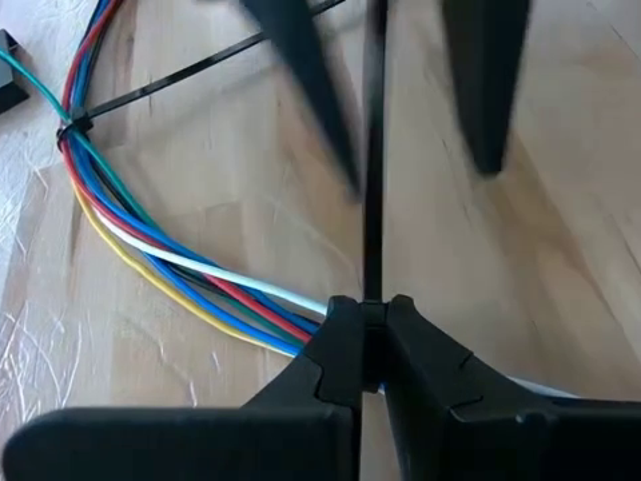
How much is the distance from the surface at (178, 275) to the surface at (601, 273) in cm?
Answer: 12
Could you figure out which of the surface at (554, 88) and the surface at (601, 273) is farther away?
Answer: surface at (554, 88)
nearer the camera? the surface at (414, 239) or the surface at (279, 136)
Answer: surface at (414, 239)
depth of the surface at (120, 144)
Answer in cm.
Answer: 17
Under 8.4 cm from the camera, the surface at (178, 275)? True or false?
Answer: False
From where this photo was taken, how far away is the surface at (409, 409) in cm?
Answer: 7
